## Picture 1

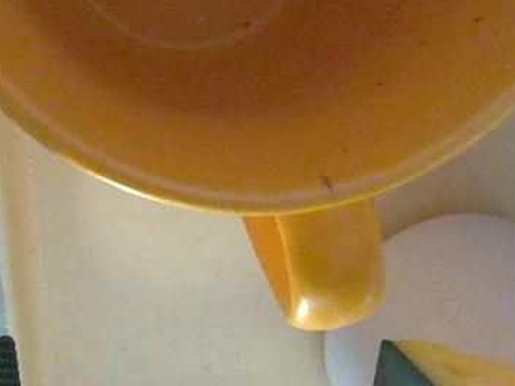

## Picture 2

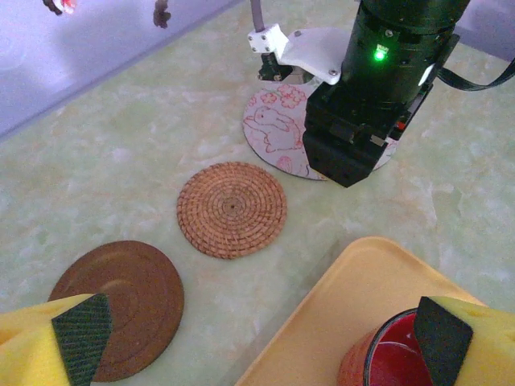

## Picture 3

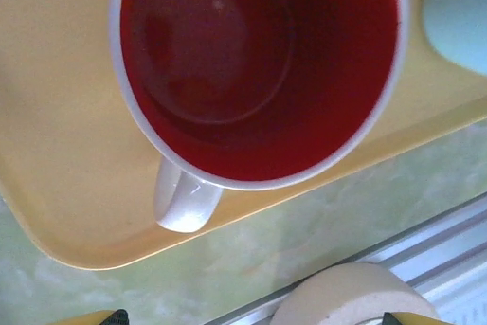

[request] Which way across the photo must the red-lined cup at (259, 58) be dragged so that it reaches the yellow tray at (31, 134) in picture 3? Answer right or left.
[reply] left
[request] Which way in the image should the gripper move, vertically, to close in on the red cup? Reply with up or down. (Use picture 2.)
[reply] down
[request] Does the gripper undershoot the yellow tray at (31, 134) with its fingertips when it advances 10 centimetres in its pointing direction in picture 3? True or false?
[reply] false
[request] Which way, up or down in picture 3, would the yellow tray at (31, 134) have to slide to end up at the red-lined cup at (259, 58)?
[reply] up
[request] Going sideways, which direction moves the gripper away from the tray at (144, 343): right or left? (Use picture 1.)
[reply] right
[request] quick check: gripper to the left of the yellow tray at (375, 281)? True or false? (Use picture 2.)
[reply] true
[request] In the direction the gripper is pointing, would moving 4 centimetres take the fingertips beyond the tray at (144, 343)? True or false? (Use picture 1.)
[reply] false
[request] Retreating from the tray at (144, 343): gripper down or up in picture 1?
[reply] up
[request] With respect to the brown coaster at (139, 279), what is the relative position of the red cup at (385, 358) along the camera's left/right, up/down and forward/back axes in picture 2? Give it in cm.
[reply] 19.6 centimetres right, then 5.0 centimetres down, then 3.3 centimetres back
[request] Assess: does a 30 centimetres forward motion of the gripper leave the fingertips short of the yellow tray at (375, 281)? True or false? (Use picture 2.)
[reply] false
